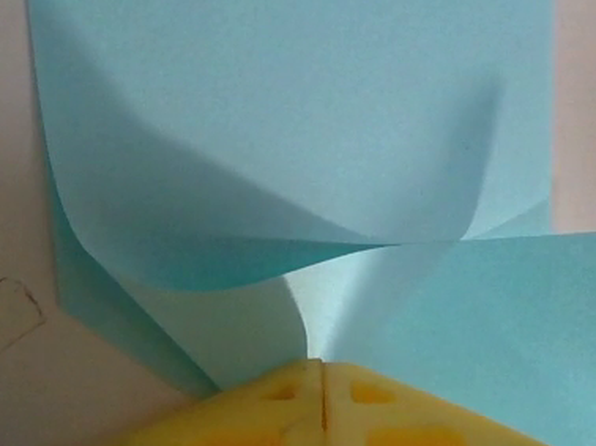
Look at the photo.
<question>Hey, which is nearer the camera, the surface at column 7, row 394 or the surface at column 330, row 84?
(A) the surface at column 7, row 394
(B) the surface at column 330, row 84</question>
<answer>A</answer>
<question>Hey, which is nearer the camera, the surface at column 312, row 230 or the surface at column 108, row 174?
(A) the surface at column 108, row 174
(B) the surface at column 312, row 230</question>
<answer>A</answer>
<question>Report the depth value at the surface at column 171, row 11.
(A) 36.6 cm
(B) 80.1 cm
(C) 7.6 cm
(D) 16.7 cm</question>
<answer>C</answer>
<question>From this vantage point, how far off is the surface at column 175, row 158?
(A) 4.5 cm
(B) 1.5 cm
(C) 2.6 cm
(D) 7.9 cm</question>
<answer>D</answer>
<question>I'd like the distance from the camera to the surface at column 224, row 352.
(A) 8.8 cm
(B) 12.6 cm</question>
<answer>A</answer>
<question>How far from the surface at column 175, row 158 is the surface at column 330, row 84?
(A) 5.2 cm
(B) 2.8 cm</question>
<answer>B</answer>
